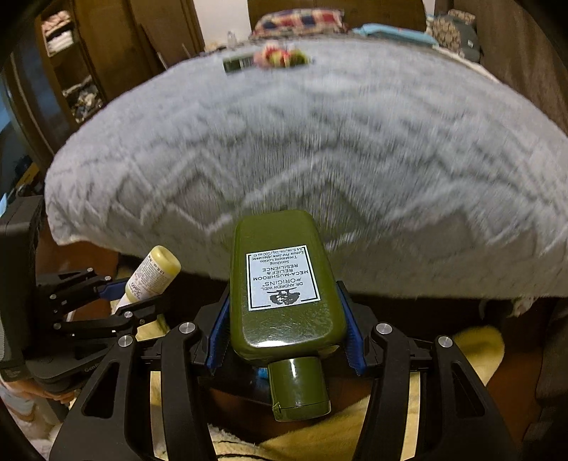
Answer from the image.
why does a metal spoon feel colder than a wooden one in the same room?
metal conducts heat away from your hand faster than wood does.

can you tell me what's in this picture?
a black gripper has an upside-down green bottle with a white label between its fingers, in front of a bed with a grey cover, and another gripper on the left is by a small bottle with a yellowish cap.

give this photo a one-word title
bedroom

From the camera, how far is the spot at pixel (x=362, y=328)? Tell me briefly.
Somewhere near 7.7 cm.

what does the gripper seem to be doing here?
it seems to be holding or picking up a bottle next to a bed.

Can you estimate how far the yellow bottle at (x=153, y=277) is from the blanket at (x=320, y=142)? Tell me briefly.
~14.8 cm

